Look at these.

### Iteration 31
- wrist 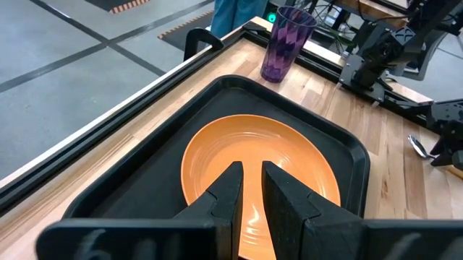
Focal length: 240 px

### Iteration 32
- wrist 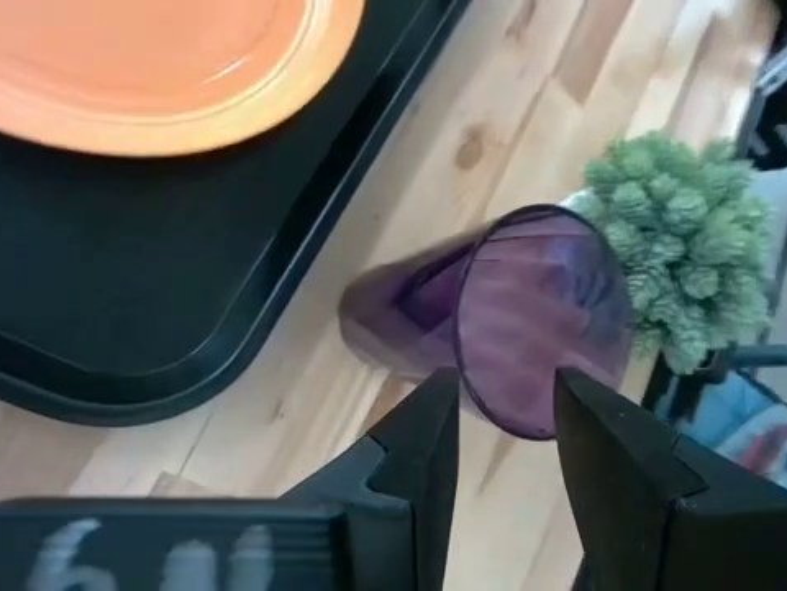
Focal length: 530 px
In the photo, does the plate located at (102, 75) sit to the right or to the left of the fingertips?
left
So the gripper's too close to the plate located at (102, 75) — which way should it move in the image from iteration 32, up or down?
down
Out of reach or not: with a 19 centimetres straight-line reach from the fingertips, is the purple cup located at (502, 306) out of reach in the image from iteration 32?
no
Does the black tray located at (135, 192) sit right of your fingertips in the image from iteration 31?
no
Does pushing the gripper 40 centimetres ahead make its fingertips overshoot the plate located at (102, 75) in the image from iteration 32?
yes
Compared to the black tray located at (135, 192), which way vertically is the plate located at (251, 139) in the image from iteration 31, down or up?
up
